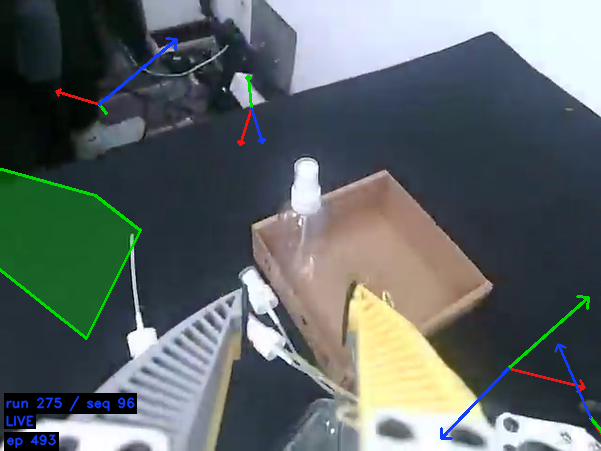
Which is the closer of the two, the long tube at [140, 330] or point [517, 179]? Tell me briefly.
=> Going with the long tube at [140, 330].
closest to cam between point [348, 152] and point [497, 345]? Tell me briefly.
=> Point [497, 345], by the look of it.
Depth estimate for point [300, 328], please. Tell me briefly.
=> Looks like 384 millimetres.
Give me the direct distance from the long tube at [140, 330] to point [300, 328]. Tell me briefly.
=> Just about 141 millimetres.
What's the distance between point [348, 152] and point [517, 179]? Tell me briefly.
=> Around 204 millimetres, point to point.
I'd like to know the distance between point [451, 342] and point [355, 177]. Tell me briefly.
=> The distance is about 209 millimetres.
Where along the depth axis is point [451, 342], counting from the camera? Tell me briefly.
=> 393 millimetres from the camera.
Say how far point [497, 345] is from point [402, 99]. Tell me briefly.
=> About 341 millimetres, straight-line.
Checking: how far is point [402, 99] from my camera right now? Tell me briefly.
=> 585 millimetres from the camera.
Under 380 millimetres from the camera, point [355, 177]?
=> nope
